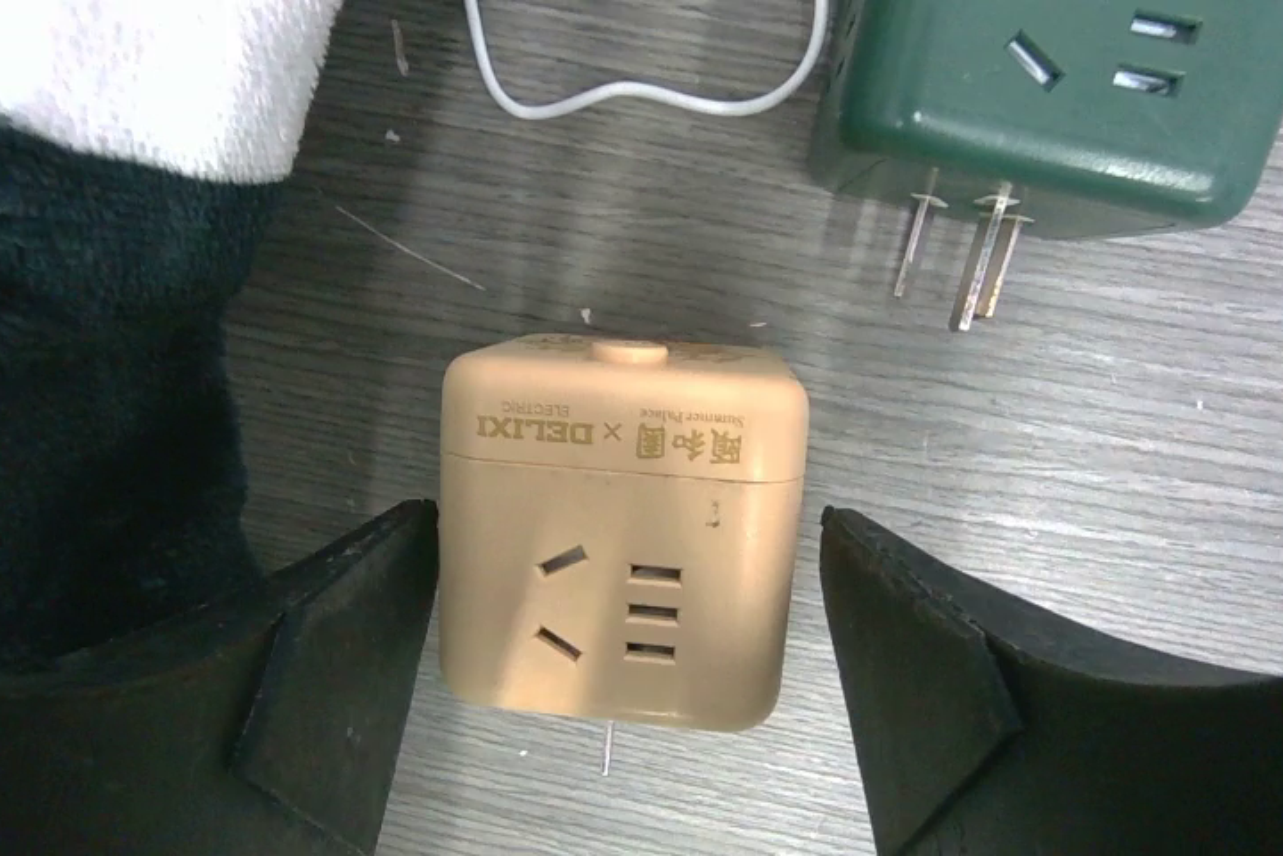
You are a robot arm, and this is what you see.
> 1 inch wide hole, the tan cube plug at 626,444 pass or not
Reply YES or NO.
NO
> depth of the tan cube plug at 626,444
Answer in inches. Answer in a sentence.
From the viewpoint of this photo, the tan cube plug at 626,444 is 4.4 inches away.
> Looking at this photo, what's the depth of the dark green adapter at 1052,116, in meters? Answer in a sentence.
The distance from the camera to the dark green adapter at 1052,116 is 0.101 meters.
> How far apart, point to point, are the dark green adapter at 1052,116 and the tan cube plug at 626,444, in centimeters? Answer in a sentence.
The direct distance between the dark green adapter at 1052,116 and the tan cube plug at 626,444 works out to 7.2 centimeters.
